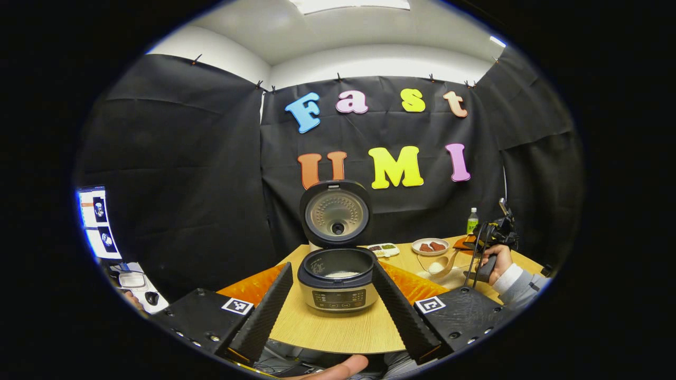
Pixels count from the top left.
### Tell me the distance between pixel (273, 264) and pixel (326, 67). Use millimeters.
Approximately 1897 millimetres.

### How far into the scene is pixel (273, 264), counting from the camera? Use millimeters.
Approximately 1007 millimetres.

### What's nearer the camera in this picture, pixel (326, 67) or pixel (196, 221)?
Pixel (196, 221).

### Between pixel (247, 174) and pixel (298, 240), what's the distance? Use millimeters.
Approximately 571 millimetres.

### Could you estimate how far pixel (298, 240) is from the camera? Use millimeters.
Approximately 1032 millimetres.

